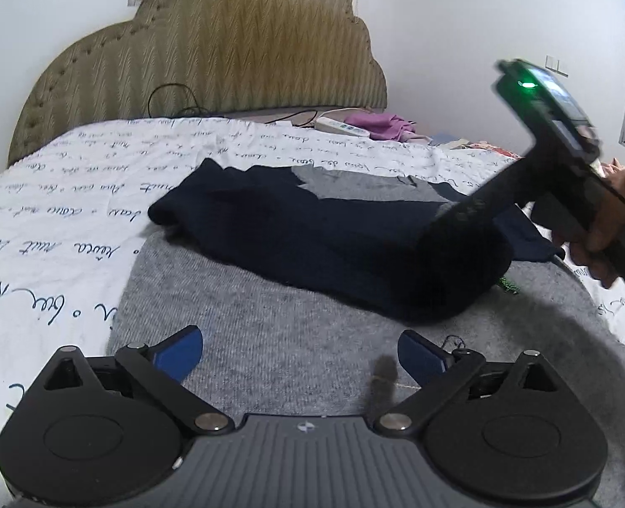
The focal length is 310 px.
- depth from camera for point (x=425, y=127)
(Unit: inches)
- The depth is 60.4 inches.
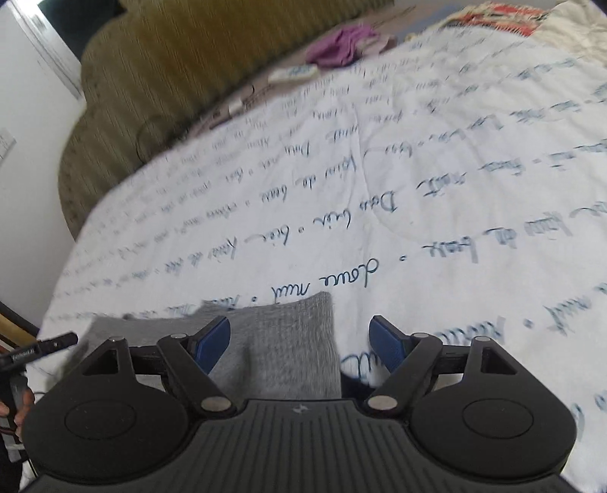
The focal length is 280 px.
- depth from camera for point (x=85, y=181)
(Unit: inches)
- The depth is 30.3 inches.
